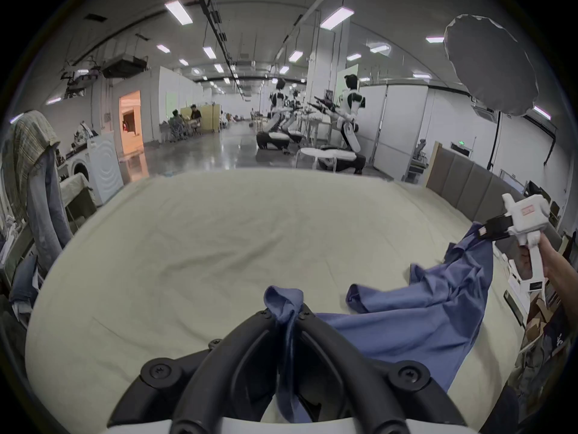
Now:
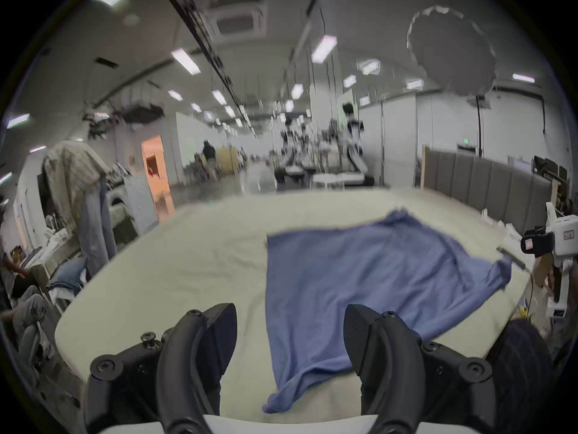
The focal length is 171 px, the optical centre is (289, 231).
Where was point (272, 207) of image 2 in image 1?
[247, 192]
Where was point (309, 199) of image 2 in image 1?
[301, 184]
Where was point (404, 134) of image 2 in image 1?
[407, 122]
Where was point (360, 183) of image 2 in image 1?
[350, 161]
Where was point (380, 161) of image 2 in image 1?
[373, 142]
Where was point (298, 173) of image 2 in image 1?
[282, 139]
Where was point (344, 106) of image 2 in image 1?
[348, 78]
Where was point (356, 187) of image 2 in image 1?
[349, 168]
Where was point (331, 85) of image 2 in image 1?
[334, 56]
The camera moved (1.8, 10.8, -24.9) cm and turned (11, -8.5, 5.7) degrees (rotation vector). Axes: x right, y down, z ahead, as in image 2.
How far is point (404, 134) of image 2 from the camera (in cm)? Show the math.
Match in image 1: (407, 122)
Lens distortion: too large to triangulate
Depth ≈ 227.1 cm
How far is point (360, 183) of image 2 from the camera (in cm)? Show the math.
Match in image 1: (350, 161)
Lens distortion: too large to triangulate
Depth ≈ 254.0 cm
